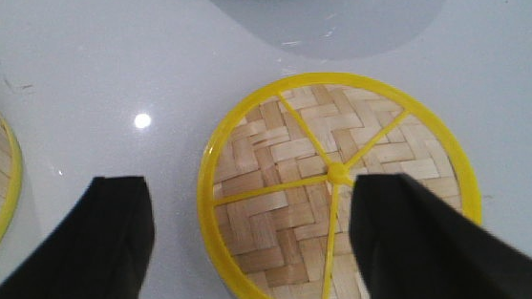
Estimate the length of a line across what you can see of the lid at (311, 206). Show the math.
Actual size: about 22.0 cm
Endpoints: (228, 286), (420, 104)
Size in the image = sqrt((420 - 228)^2 + (286 - 104)^2) = 265 px
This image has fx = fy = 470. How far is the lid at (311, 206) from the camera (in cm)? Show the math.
Distance from the camera = focal length * actual size / size in the image = 470 * 22.0 / 265 = 39.0 cm
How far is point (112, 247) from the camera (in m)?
0.084
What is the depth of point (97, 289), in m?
0.075
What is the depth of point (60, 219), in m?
0.397
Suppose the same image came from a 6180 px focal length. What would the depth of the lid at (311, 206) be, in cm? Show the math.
Distance from the camera = focal length * actual size / size in the image = 6180 * 22.0 / 265 = 513.1 cm
